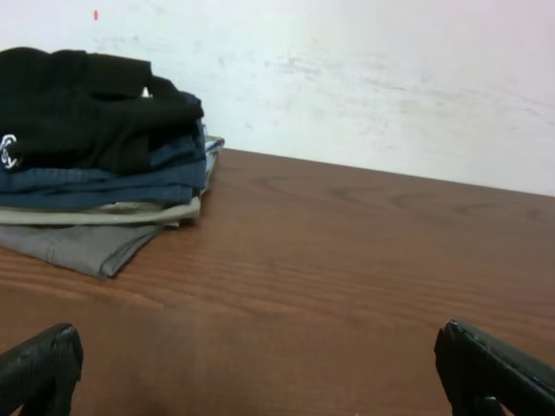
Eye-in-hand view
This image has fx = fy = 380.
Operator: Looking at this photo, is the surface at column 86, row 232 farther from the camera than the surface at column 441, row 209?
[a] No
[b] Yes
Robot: a
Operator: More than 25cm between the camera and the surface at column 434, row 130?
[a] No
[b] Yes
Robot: b
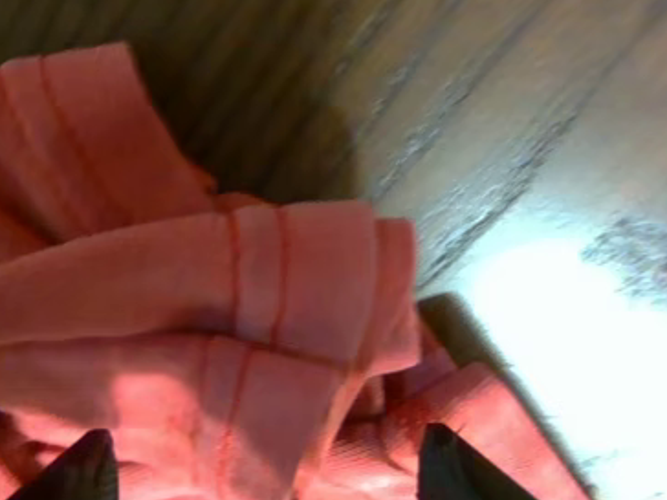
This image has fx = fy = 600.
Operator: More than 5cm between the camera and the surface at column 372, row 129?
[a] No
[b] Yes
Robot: b
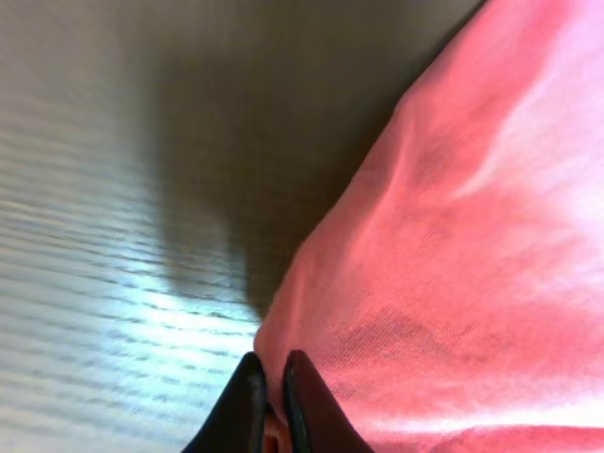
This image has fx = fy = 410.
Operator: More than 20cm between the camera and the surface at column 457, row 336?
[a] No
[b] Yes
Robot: a
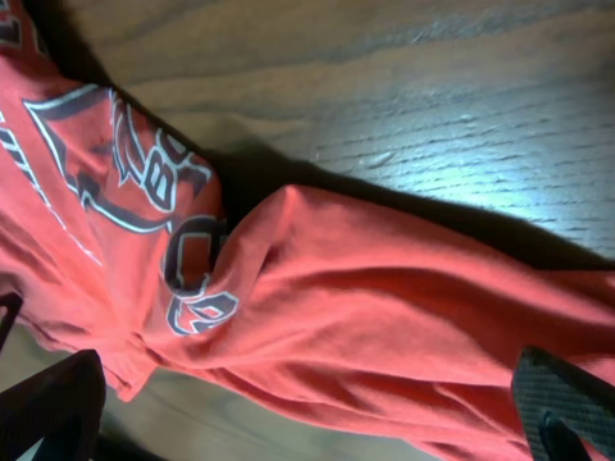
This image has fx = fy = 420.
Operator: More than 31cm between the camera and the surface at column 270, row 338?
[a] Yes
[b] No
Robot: b
